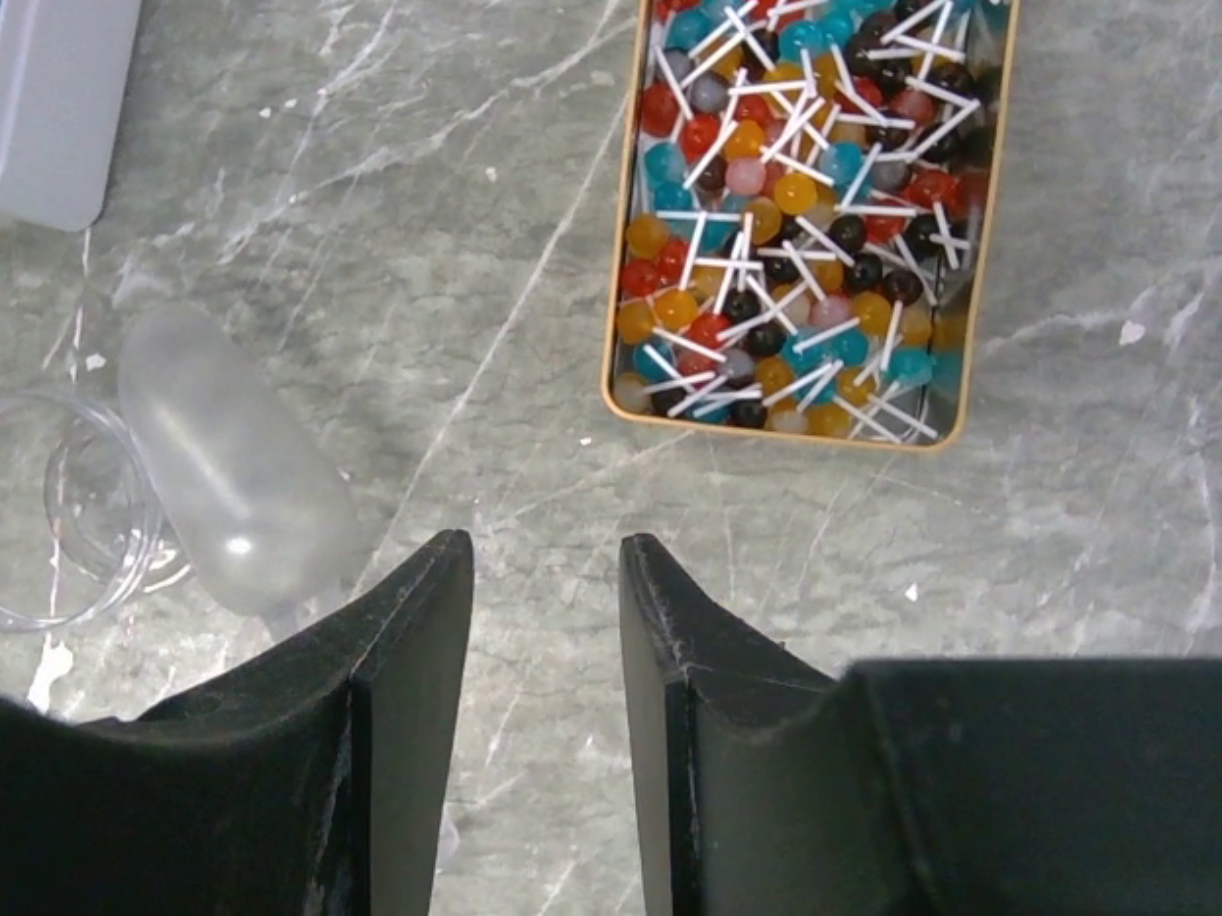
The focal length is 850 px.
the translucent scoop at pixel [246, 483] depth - 31.8 cm.
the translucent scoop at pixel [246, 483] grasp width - 5.7 cm.
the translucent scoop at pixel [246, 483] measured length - 13.1 cm.
